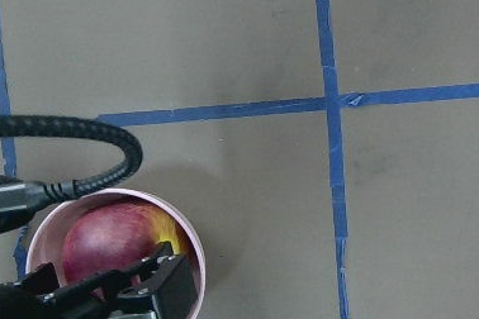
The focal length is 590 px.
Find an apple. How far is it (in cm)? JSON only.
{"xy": [122, 232], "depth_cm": 37.0}
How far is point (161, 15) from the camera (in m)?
0.424
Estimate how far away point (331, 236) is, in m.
0.436
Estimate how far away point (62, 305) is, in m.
0.264
